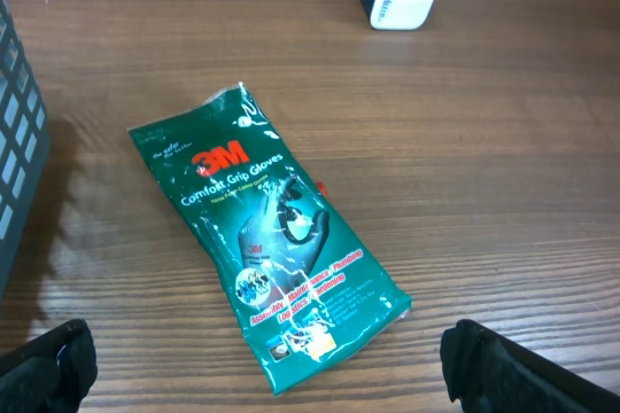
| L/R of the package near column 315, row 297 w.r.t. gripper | Right |
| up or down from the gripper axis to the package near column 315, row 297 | Down |
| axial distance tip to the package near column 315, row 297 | 0.178 m |
